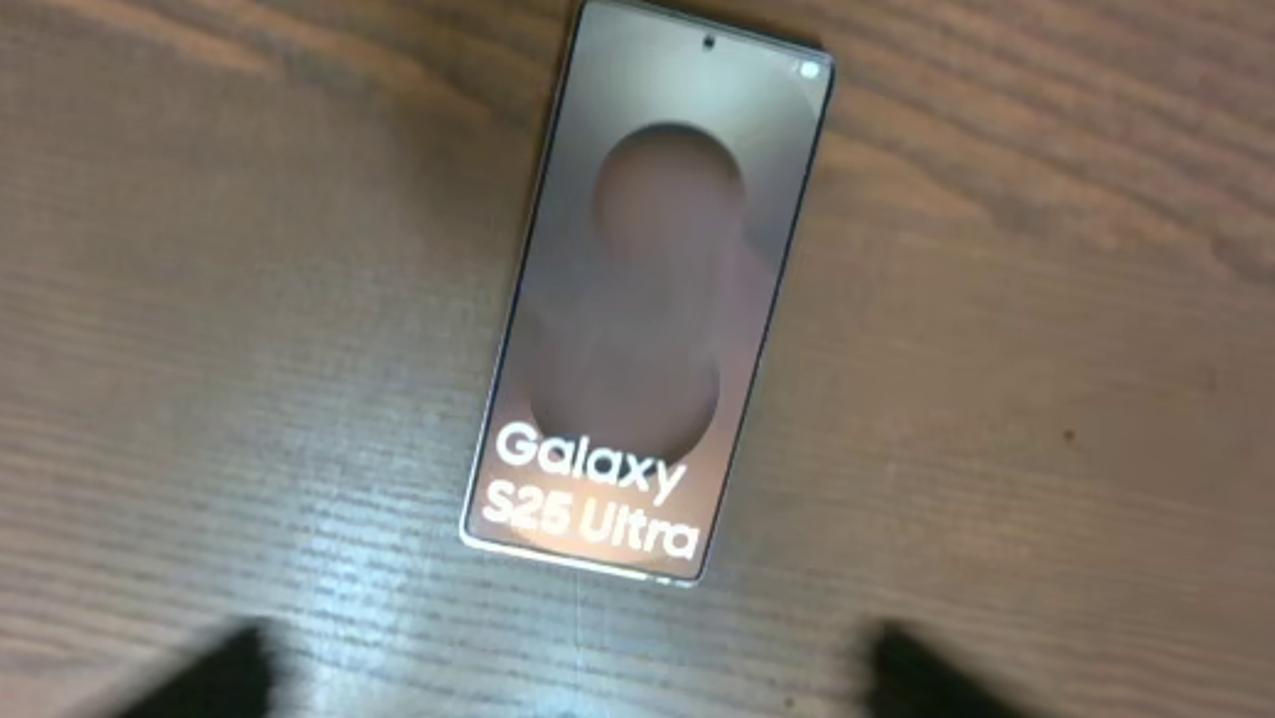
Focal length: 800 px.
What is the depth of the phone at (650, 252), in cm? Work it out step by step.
Real size ~ 16.2 cm
Edges: (568, 565), (711, 23)
Size in pixels = sqrt((711 - 568)**2 + (565 - 23)**2) = 561 px
Depth = focal length * real size / size in pixels = 800 * 16.2 / 561 = 23.1 cm
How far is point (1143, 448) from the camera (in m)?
0.27
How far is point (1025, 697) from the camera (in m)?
0.28
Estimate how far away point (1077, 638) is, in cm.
27.9
